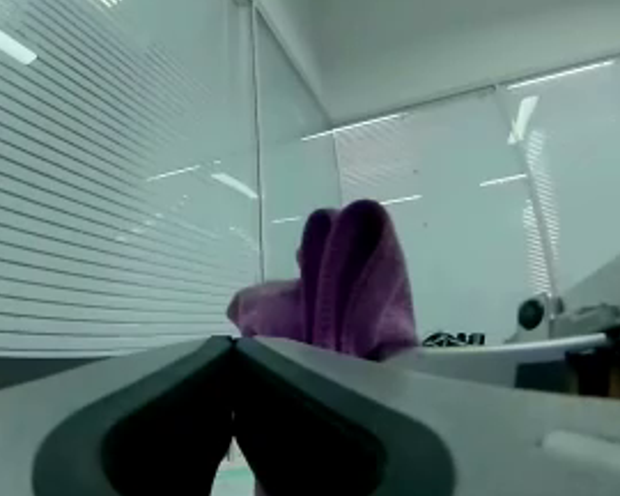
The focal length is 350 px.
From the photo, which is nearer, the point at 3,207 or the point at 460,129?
the point at 3,207

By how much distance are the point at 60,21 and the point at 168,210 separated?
439 mm

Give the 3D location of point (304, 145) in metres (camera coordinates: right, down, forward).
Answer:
(-0.019, -0.498, 1.659)

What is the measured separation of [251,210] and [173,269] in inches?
16.33

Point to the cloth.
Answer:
(350,276)

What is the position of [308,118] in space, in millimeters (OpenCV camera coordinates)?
(10, -708, 1826)

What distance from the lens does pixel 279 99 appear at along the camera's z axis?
1.427m

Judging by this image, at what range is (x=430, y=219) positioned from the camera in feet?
6.826

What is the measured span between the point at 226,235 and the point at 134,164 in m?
0.348

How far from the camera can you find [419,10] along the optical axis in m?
2.096

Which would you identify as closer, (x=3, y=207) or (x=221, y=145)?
(x=3, y=207)

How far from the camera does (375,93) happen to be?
2.180m

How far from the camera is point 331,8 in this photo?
2296 mm

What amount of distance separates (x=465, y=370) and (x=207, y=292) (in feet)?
2.412

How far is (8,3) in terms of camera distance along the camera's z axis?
319mm

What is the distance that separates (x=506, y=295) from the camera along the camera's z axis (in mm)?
1907

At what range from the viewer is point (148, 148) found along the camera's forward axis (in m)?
0.644

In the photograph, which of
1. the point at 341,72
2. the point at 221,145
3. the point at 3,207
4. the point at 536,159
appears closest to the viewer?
the point at 3,207
